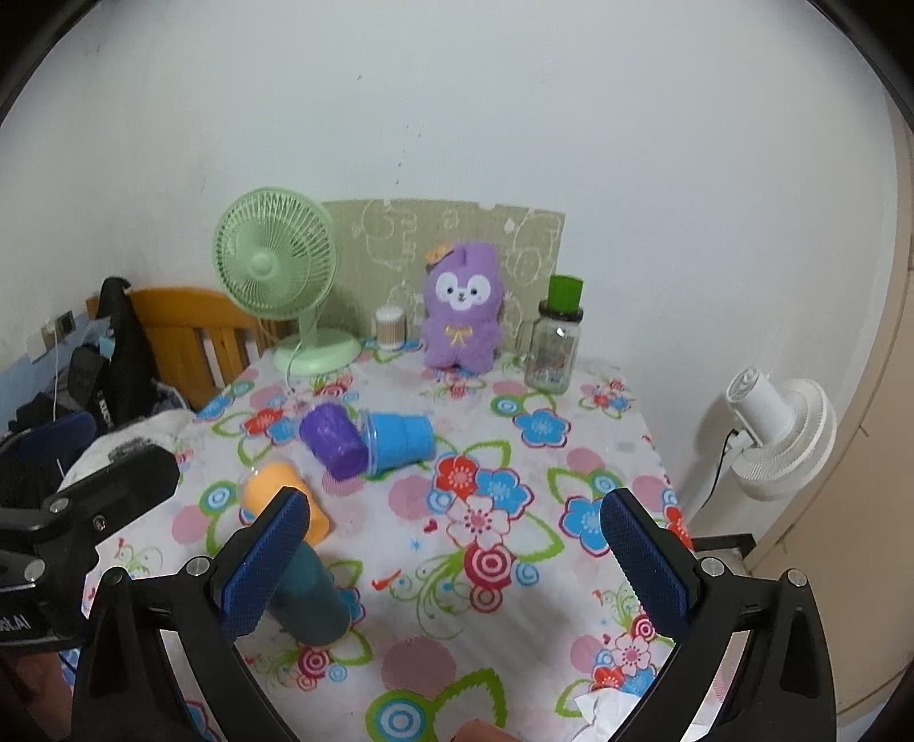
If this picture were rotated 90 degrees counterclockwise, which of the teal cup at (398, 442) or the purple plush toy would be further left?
The purple plush toy.
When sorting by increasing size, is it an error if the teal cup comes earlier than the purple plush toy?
No.
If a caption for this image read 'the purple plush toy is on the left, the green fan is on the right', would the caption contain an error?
Yes.
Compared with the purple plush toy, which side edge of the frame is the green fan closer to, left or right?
Left.
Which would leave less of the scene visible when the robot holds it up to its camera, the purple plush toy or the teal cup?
The purple plush toy.
